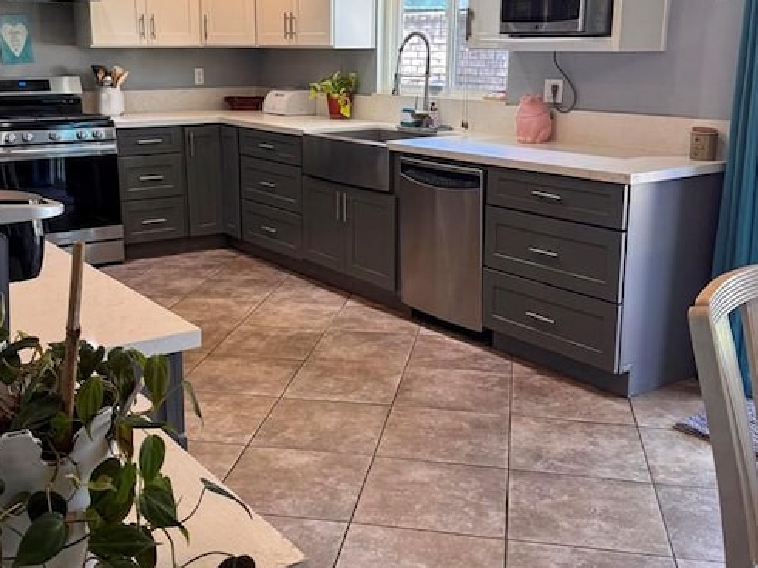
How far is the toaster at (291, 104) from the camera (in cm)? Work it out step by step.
Endpoints: (262, 102), (315, 102)
Physical span ≈ 36.5 cm
Span in the image = 315 - 262 = 53 px
Focal length ≈ 880 px
Distance = focal length · physical span / span in the image = 880 · 36.5 / 53 = 606.0 cm
